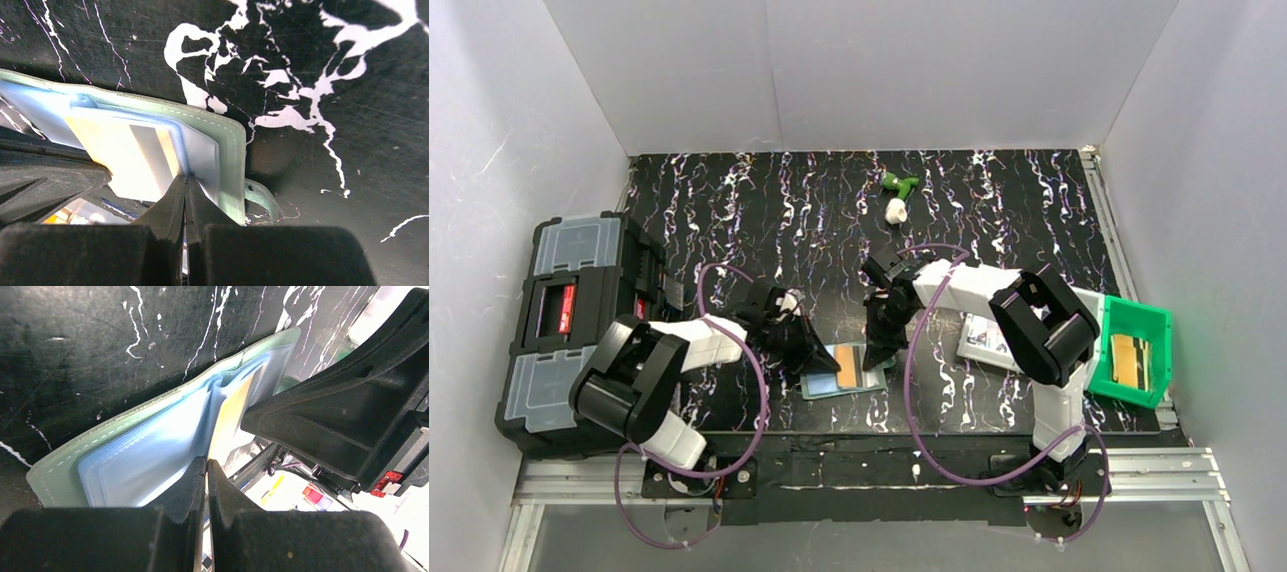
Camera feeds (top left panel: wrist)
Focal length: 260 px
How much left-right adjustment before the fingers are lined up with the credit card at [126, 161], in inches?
1.3 in to the left
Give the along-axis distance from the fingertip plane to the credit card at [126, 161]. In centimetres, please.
0.8 cm
